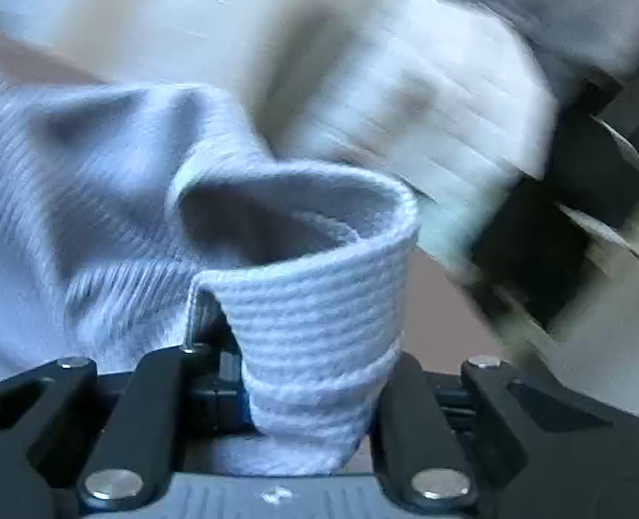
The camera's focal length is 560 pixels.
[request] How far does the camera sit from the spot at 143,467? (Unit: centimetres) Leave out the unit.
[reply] 6.8
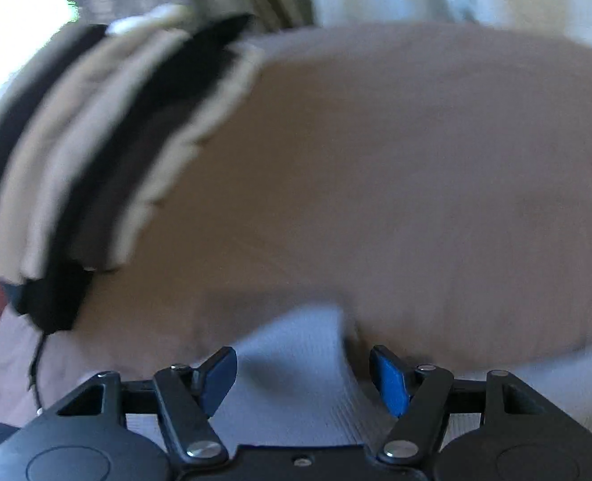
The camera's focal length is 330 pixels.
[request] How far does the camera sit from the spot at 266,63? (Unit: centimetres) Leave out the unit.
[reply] 48.0
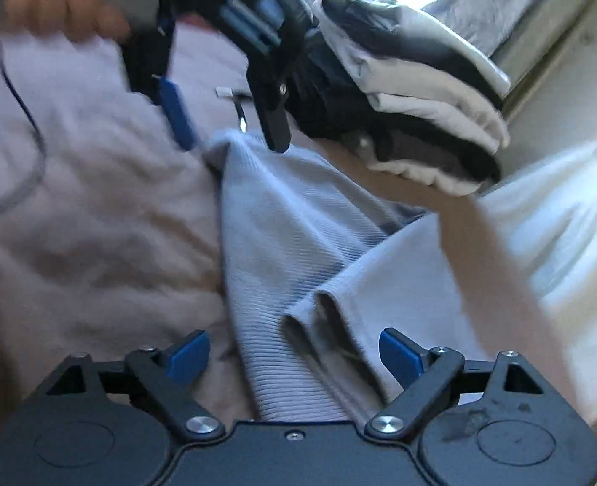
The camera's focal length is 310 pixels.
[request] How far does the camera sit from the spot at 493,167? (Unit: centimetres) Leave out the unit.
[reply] 53.8
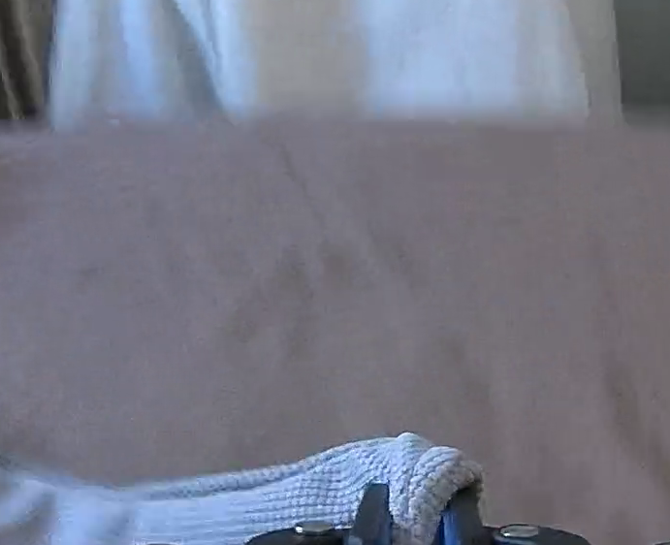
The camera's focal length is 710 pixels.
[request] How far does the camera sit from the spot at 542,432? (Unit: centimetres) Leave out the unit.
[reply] 27.0
